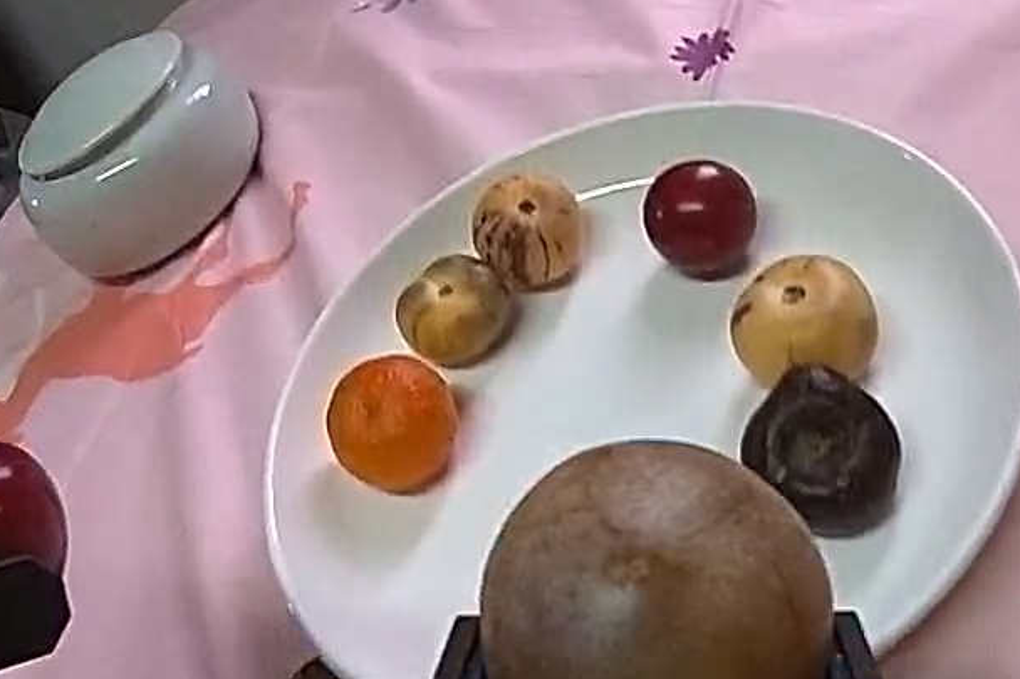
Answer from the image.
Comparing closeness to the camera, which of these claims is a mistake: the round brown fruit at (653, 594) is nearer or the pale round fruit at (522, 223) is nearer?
the pale round fruit is nearer

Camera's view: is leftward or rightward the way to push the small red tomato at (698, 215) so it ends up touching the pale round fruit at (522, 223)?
leftward

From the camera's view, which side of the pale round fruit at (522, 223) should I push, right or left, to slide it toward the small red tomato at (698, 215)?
left

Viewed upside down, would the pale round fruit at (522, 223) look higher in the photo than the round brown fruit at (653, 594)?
no

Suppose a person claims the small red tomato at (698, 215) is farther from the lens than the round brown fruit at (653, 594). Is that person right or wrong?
right

